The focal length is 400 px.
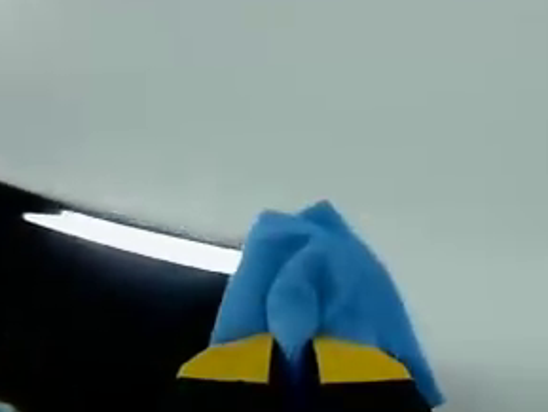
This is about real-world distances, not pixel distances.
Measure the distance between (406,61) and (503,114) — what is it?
52 millimetres

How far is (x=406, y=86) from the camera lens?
0.548 feet

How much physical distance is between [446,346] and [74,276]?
0.150 metres

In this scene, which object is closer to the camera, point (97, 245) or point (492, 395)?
point (492, 395)

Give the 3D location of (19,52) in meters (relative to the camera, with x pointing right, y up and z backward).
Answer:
(-0.169, 0.097, -0.212)

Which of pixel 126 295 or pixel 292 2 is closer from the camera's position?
pixel 126 295

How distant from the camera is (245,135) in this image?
0.555 ft

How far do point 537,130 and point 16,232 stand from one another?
25.0 centimetres

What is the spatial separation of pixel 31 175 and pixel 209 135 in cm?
9.8

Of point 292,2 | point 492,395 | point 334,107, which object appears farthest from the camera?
point 292,2

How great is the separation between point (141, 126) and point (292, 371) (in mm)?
130

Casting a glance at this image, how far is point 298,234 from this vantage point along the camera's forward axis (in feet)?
0.423

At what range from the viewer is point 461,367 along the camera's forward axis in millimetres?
129

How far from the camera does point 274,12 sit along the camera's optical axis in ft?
0.625

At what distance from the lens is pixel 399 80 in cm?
16.9

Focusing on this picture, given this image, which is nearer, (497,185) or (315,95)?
(497,185)

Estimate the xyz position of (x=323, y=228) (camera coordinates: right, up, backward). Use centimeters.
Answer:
(1.6, -0.7, -12.9)

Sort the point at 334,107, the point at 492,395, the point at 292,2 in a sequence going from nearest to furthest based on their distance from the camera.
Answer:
1. the point at 492,395
2. the point at 334,107
3. the point at 292,2

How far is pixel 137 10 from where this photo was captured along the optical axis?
0.205 metres

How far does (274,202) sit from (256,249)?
32 mm

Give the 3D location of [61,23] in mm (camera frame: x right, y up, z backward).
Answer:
(-139, 114, -213)

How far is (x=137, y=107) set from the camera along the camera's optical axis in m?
0.182

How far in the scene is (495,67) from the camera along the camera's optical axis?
16.5 cm
